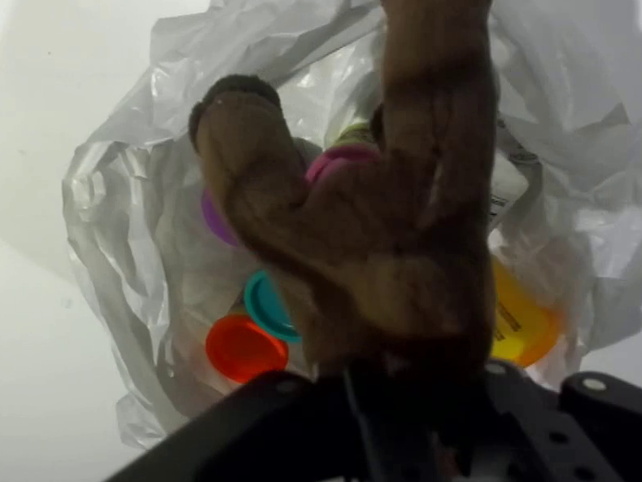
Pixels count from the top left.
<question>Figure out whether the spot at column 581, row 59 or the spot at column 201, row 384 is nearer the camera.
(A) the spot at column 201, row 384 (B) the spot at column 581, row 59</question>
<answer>B</answer>
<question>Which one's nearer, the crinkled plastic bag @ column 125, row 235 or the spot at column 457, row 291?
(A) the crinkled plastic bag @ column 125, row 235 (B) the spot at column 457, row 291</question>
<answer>B</answer>
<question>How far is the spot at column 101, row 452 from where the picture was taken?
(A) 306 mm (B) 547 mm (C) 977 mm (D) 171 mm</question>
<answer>B</answer>
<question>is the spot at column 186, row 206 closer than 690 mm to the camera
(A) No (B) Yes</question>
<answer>B</answer>
